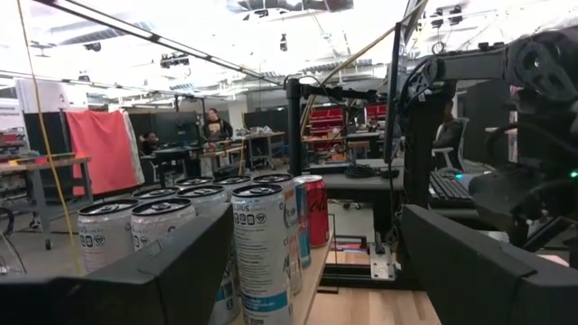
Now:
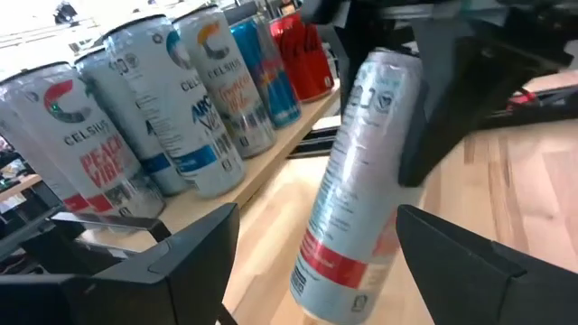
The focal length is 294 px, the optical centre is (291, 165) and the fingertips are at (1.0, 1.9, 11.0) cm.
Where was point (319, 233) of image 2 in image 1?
out of view
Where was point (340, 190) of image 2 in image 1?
out of view
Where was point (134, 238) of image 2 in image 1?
out of view
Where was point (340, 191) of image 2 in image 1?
out of view
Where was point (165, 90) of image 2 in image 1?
[274, 244]
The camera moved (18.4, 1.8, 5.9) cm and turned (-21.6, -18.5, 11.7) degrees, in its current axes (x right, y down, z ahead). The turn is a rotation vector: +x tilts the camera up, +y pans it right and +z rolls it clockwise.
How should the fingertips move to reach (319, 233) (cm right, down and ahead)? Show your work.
Same point in image 1: out of view, so can't triangulate
Depth: about 16.5 cm
Right of the camera = (x - centre x) * depth / focal length = (319 - 291) * 16.5 / 294 = 1.6 cm
Down from the camera = (y - centre y) * depth / focal length = (233 - 165) * 16.5 / 294 = 3.8 cm
From the fingertips = (right, down, depth) - fingertips = (1.6, 3.8, 16.5) - (1.0, 1.9, 11.0) = (0.6, 1.9, 5.5) cm
Between the fingers? no
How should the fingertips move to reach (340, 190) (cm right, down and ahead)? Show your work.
Same point in image 1: out of view, so can't triangulate
Depth: about 15.7 cm
Right of the camera = (x - centre x) * depth / focal length = (340 - 291) * 15.7 / 294 = 2.6 cm
Down from the camera = (y - centre y) * depth / focal length = (190 - 165) * 15.7 / 294 = 1.3 cm
From the fingertips = (right, down, depth) - fingertips = (2.6, 1.3, 15.7) - (1.0, 1.9, 11.0) = (1.6, -0.6, 4.7) cm
Between the fingers? no
